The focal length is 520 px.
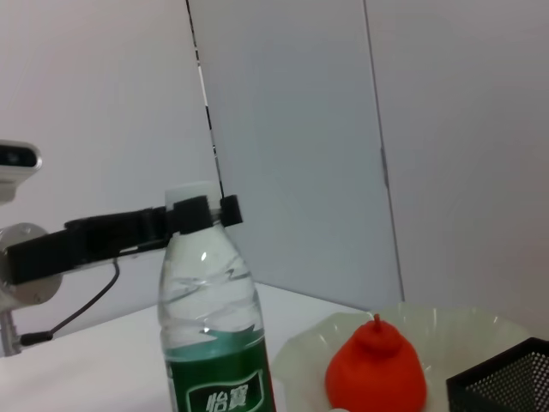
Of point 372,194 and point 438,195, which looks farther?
point 372,194

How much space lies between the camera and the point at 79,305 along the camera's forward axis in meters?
0.819

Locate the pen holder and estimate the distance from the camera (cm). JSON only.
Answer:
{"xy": [507, 382], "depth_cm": 29.1}

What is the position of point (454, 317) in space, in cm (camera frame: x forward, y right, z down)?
(50.5, 16.8, 10.6)

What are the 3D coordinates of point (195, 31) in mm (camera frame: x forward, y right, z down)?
(899, -147, -303)

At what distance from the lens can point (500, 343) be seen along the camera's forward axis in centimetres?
45.0

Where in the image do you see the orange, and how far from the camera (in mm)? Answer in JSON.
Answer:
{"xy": [375, 370], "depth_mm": 428}

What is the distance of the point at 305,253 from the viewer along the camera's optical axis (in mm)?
779

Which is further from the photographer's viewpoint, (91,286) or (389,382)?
(91,286)

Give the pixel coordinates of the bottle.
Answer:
[211,327]

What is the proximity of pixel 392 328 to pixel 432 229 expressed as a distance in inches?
6.41

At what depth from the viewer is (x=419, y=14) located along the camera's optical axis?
20.95 inches

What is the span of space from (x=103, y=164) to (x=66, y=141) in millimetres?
63

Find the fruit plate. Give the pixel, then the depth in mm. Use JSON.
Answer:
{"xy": [471, 330], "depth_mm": 483}

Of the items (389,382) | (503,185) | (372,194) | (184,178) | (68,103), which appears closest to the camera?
(389,382)

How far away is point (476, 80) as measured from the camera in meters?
0.496

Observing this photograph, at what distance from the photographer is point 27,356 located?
0.724 metres

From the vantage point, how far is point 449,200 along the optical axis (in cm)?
54.9

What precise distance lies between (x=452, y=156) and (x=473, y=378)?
11.96 inches

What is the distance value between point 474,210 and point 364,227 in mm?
164

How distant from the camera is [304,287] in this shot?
2.623 ft
